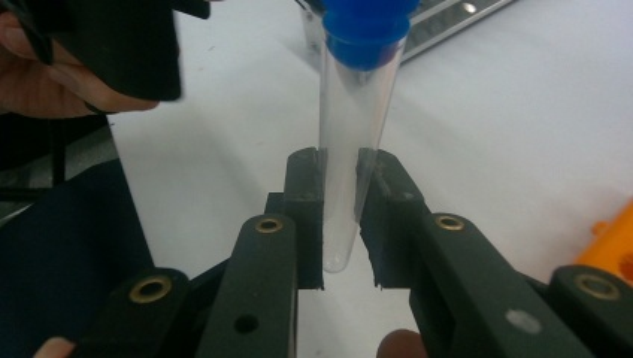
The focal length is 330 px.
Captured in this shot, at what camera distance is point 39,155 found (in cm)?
120.9

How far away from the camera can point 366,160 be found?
73mm

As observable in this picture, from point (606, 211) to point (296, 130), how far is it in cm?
20.9

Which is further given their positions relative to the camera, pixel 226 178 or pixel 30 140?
pixel 30 140

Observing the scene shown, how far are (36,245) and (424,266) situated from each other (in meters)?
0.331

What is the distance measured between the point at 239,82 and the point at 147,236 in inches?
6.77

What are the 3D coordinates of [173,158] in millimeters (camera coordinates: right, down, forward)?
(-118, -16, 268)

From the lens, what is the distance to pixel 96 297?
0.245 metres

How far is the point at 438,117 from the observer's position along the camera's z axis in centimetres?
25.2

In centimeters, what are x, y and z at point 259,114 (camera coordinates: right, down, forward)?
(-5.0, -5.7, 28.7)

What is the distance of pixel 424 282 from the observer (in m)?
0.074

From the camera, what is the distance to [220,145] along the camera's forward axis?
270mm

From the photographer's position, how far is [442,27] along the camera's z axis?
30.0cm

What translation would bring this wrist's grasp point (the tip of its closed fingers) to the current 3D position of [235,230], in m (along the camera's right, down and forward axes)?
(-0.063, 0.028, 0.104)

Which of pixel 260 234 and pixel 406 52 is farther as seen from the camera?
pixel 406 52

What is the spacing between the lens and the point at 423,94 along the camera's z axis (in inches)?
10.63

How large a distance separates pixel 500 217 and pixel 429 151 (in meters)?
0.065

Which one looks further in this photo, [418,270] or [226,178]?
[226,178]

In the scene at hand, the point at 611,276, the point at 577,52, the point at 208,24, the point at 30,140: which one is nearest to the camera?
the point at 611,276

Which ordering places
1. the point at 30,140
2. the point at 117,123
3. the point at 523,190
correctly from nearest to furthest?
the point at 523,190, the point at 117,123, the point at 30,140

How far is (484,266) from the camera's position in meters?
0.059

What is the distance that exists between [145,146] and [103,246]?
0.092 metres

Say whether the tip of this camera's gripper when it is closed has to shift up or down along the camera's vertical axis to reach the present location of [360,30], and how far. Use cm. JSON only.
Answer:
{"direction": "up", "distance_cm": 2.8}

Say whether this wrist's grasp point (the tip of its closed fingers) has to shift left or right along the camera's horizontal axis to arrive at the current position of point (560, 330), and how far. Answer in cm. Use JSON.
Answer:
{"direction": "right", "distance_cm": 2.6}

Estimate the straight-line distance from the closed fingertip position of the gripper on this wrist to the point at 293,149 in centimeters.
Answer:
14.6

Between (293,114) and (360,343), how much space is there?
18.6cm

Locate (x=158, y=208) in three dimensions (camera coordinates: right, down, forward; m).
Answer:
(-0.115, 0.022, 0.237)
